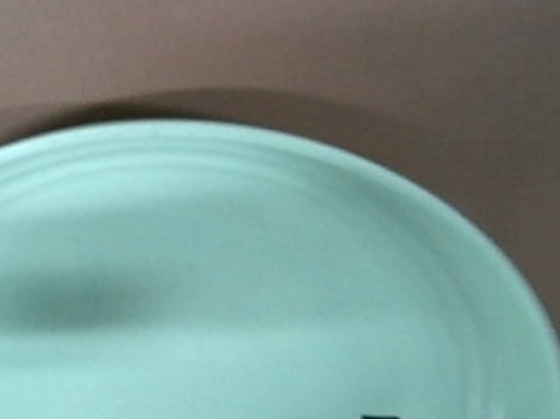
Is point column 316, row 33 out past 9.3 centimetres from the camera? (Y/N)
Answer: Y
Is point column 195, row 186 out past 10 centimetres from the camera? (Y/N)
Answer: Y
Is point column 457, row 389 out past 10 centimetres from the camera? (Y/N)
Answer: Y
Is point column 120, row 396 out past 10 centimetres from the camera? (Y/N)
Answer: Y
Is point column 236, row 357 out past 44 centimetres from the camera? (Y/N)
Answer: N
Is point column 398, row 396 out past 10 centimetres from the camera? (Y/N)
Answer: Y
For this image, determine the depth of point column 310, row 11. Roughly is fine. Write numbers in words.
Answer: eighteen centimetres
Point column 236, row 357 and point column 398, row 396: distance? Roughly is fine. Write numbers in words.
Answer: five centimetres
